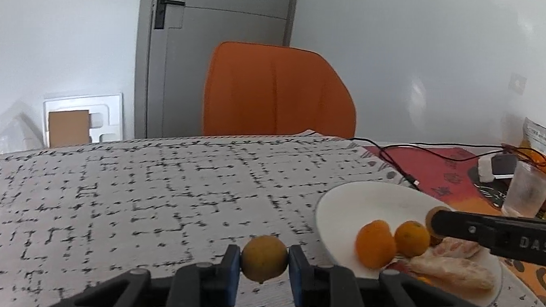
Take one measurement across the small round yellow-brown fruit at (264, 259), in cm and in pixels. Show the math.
Physical span ≈ 2.3 cm
Opposite edges: (264, 235), (264, 281)
Span in pixels = 281 − 235 = 46 px
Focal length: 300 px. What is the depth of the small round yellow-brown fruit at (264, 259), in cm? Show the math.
Depth = focal length × physical span ÷ span in pixels = 300 × 2.3 ÷ 46 = 15.0 cm
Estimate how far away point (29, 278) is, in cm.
17.8
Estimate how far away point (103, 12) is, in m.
1.195
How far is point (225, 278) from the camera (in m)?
0.101
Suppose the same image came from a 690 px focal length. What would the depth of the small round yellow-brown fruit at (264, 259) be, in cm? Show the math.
Depth = focal length × physical span ÷ span in pixels = 690 × 2.3 ÷ 46 = 34.5 cm
